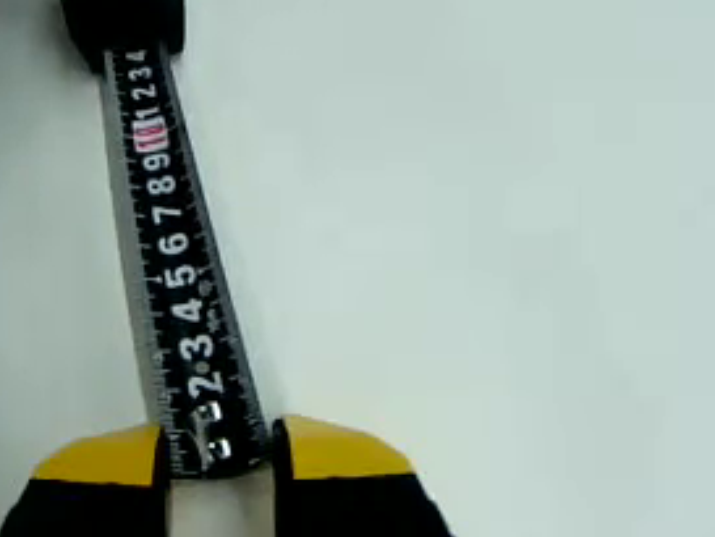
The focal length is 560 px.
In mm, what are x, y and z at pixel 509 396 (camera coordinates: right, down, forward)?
(42, 36, 146)

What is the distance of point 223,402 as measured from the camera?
12.1 centimetres

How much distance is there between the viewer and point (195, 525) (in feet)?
0.400

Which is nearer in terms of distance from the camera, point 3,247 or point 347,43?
point 3,247

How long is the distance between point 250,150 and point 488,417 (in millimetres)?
109

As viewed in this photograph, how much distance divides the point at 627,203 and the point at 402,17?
0.116 m

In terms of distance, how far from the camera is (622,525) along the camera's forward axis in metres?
0.132

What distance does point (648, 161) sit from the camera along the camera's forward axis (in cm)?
18.9

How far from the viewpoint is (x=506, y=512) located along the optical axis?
0.132 meters

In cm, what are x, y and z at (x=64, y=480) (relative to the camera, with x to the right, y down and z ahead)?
(-4.7, 3.9, 8.1)

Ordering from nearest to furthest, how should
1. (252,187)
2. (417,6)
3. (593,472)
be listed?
(593,472) → (252,187) → (417,6)

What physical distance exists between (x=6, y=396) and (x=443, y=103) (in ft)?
0.556

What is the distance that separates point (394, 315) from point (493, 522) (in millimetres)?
64

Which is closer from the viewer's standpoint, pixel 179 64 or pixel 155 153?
pixel 155 153

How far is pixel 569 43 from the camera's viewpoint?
215 mm

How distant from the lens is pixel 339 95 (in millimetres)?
187

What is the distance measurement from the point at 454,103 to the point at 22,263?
155 mm

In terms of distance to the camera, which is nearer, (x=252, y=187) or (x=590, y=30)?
(x=252, y=187)

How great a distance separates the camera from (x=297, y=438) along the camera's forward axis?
0.341 feet

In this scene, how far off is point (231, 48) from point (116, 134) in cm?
6.1

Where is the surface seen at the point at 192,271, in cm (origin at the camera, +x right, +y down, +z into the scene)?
(-4.2, 0.1, 13.9)

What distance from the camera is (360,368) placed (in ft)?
0.477

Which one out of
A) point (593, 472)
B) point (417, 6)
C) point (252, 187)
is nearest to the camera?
point (593, 472)
